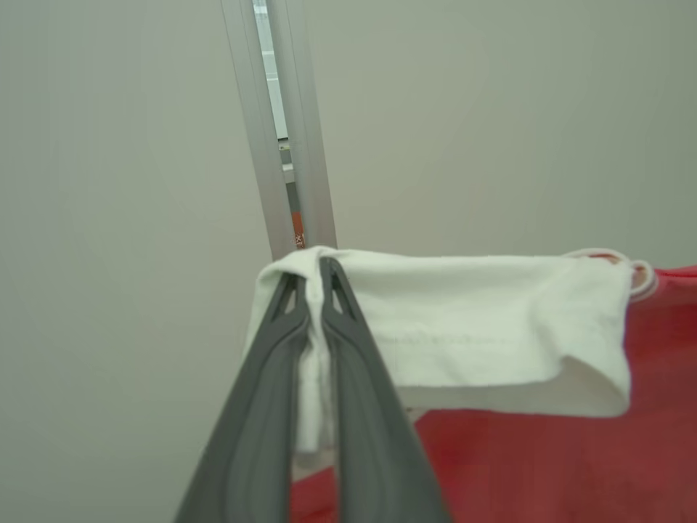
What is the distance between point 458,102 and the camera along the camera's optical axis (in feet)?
1.48

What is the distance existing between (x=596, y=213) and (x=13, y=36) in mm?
741

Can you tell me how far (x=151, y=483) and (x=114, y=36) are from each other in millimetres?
481

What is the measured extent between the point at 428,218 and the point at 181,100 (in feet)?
1.02

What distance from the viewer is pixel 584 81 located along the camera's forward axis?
1.711 ft

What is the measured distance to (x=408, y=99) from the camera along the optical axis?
1.399 feet

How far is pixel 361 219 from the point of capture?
1.393 feet

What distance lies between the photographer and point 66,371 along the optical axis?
32.9cm

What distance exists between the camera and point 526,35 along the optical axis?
18.67 inches

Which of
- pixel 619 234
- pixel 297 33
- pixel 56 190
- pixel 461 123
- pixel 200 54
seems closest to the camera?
pixel 56 190

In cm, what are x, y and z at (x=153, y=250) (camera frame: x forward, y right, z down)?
(34.1, -19.9, -1.1)

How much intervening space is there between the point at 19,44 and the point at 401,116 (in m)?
0.39

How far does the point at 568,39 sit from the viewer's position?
50.1 centimetres

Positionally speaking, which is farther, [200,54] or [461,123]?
[461,123]

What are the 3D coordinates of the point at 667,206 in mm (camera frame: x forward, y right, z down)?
(636, 528, -92)

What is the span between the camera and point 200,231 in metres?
0.36

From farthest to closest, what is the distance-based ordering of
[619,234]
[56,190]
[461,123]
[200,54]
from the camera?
[619,234] > [461,123] > [200,54] > [56,190]

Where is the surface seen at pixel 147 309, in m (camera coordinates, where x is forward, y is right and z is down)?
(0.350, -0.211, 0.051)

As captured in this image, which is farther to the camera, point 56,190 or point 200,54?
point 200,54

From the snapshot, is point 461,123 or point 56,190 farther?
point 461,123

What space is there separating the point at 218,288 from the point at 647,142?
681mm

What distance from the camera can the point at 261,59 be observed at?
0.37 m

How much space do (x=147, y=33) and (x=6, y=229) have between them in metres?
0.23
